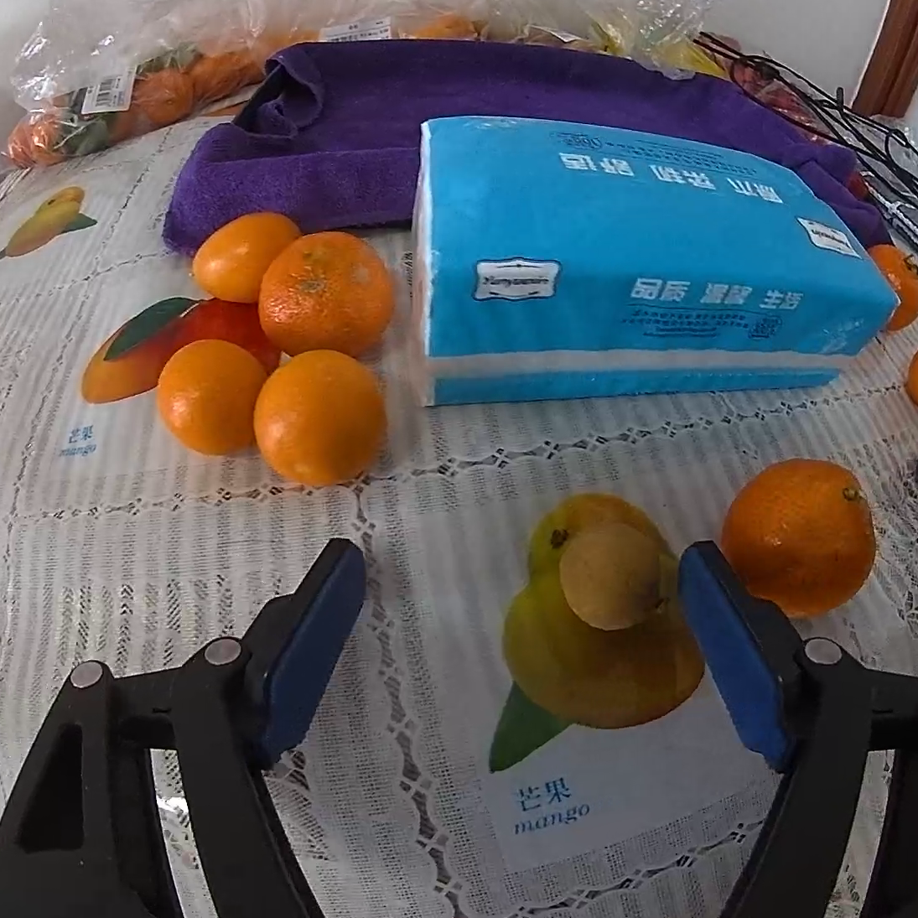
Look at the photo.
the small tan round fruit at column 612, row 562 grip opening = 2 cm
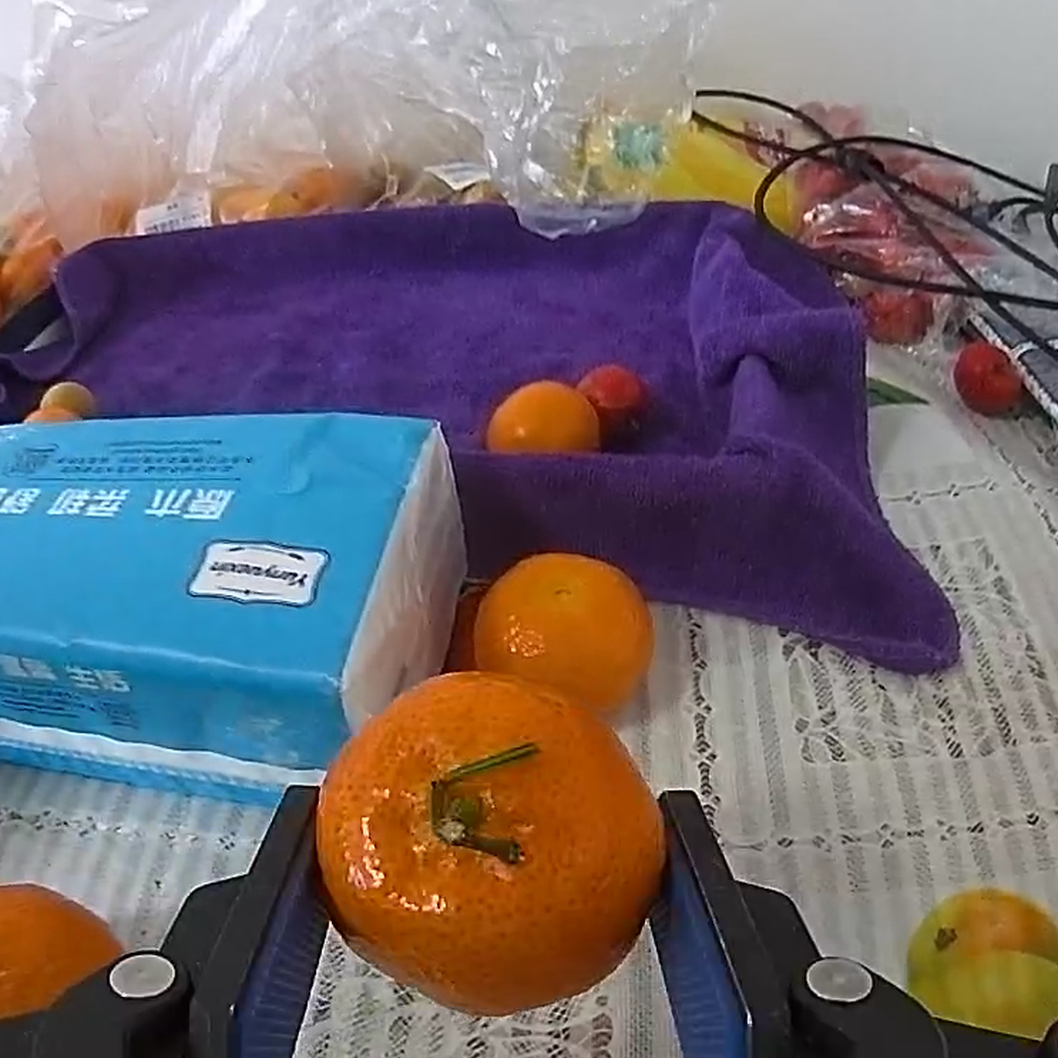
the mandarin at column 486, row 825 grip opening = 4 cm
